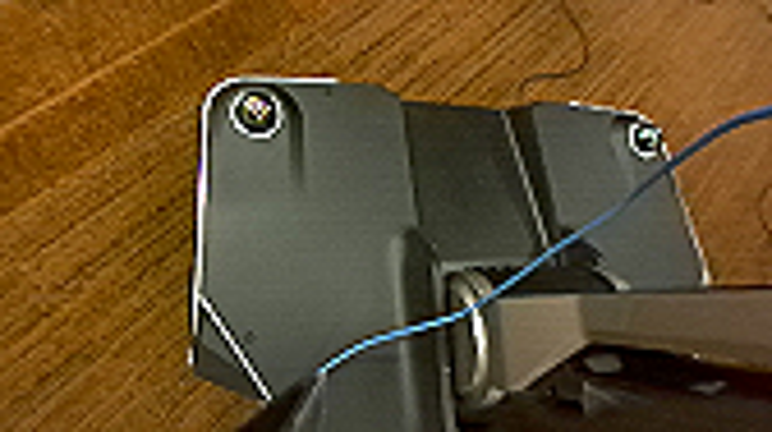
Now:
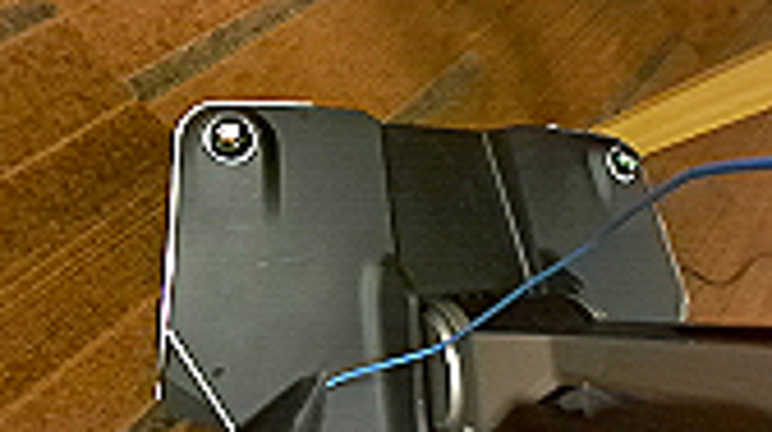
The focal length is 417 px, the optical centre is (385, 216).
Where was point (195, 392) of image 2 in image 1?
[227, 355]
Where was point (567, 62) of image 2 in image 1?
[584, 43]
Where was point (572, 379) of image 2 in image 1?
[599, 336]
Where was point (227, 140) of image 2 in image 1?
[253, 113]
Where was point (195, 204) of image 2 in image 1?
[224, 176]
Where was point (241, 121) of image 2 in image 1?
[267, 98]
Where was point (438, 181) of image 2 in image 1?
[459, 157]
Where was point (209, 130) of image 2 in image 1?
[235, 105]
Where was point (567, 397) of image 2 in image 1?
[595, 353]
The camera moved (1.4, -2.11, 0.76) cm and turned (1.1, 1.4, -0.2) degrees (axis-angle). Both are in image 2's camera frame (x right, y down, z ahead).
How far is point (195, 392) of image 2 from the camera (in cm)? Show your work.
Match in image 1: (227, 355)
Lens distortion: small
Without the rotation = (227, 355) rotated by (-1.1, -1.4, 0.2) degrees = (214, 365)
Parallax in y = 365 - 392 = -27 px
Pixels from centre = 365 - 216 = 149 px
Depth = (focal length · move down - pixels from centre · move ahead) / parallax = (417 · (-2.11) - 149 · 0.76) / (-27) = (-879.87 - 113.24) / (-27) = -993.11 / (-27) = 36.8 cm
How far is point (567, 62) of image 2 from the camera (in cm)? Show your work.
Match in image 1: (584, 43)
Lens distortion: small
Without the rotation = (584, 43) rotated by (-1.1, -1.4, 0.2) degrees = (571, 55)
Parallax in y = 55 - 62 = -7 px, too small to triangulate
Depth ≈ 108.7 cm
